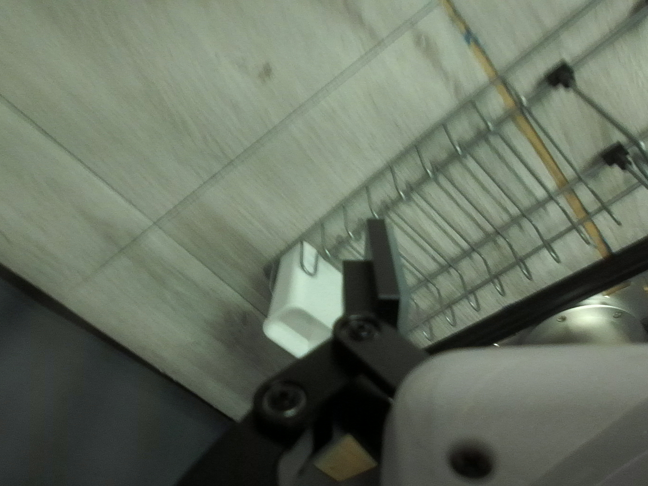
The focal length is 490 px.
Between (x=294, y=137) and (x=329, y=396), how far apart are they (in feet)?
1.076

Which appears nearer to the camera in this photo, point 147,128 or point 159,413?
point 147,128

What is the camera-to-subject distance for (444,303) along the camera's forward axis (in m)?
0.497

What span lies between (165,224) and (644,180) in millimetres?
428

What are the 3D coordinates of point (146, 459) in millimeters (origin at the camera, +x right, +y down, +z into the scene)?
(-198, 242, 546)

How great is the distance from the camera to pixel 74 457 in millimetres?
495

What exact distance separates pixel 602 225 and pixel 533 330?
0.444 ft

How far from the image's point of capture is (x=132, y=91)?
0.385 m

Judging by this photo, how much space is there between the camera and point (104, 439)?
52.6 cm

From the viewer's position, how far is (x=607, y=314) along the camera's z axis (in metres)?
0.488

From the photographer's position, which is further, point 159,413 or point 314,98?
point 159,413

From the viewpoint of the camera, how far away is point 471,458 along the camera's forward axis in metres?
0.067

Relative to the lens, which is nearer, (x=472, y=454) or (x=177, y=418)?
(x=472, y=454)

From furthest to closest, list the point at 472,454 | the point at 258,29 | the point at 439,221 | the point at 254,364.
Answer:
the point at 254,364 → the point at 439,221 → the point at 258,29 → the point at 472,454

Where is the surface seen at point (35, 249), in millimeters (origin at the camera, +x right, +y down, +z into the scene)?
(-283, 6, 481)

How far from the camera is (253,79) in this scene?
1.234 ft

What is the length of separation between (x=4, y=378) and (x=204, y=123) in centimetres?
33.6

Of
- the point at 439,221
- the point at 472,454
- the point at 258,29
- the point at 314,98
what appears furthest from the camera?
the point at 439,221

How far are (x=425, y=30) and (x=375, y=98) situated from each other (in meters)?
0.060

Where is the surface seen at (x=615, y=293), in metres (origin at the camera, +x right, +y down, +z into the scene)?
(0.292, 0.051, 0.481)

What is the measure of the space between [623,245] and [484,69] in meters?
0.226

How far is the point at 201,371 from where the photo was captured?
0.578 metres

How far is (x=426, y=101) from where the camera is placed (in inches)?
14.99
